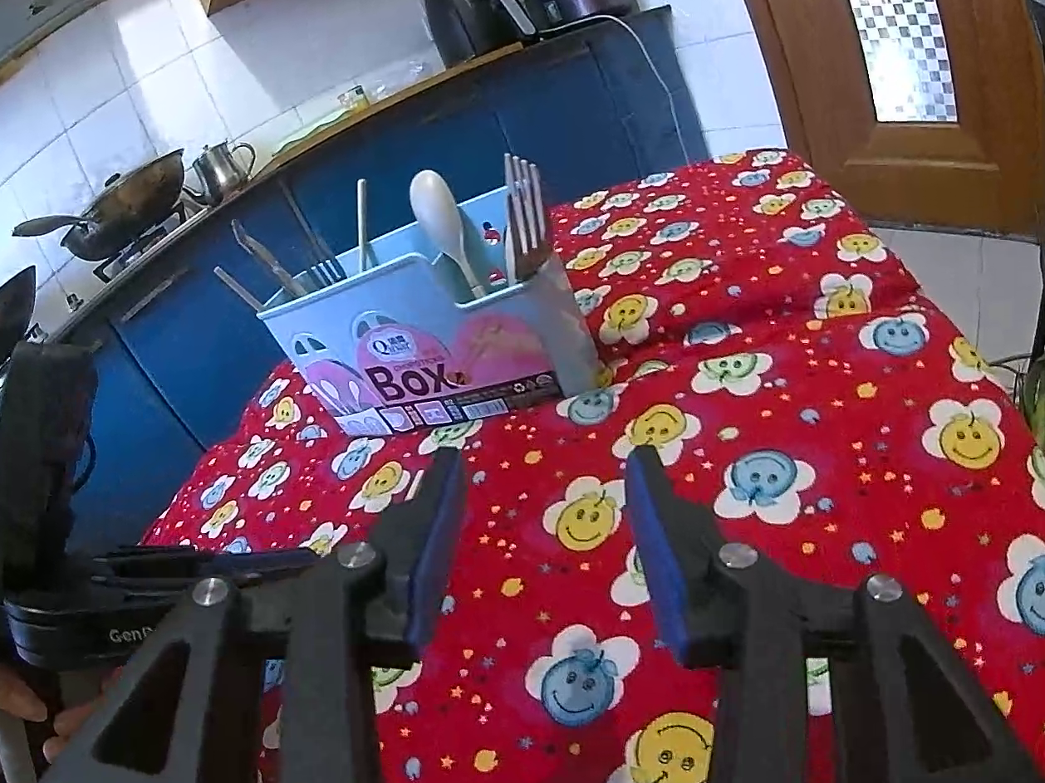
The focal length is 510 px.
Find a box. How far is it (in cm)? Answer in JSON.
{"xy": [396, 348], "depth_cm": 27.8}
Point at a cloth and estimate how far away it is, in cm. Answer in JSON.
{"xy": [802, 393], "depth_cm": 20.7}
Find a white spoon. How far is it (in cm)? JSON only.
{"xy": [433, 202], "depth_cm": 28.8}
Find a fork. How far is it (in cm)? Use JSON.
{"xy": [530, 224], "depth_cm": 22.5}
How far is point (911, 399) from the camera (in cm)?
17.3
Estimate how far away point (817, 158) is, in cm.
131.4
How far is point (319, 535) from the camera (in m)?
0.26
